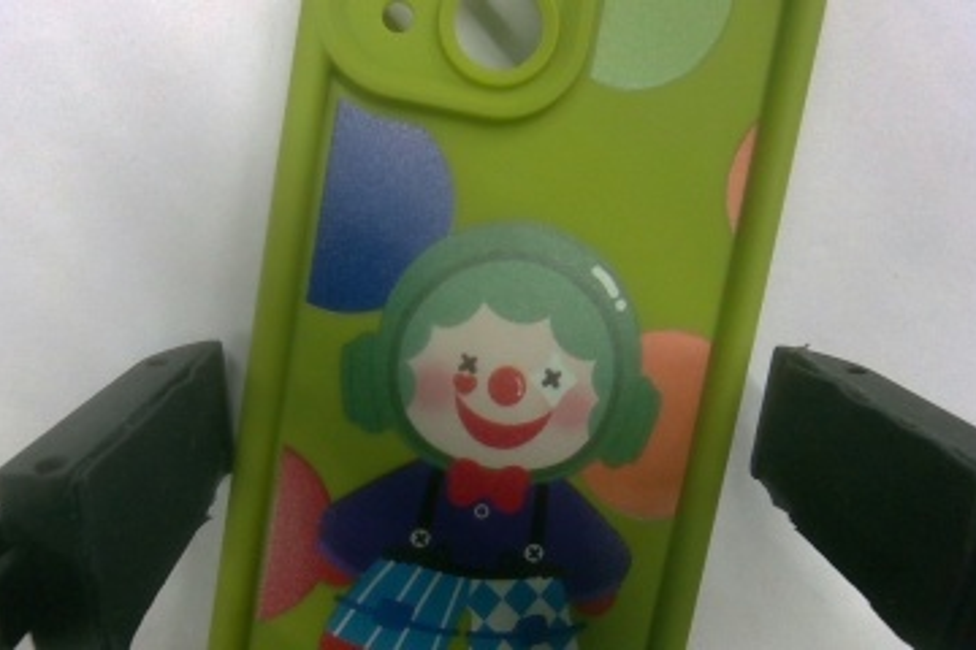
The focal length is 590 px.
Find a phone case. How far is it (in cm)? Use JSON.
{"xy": [530, 196], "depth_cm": 8.9}
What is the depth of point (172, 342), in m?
0.099
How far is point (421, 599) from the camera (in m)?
0.093
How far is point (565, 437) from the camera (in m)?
0.093
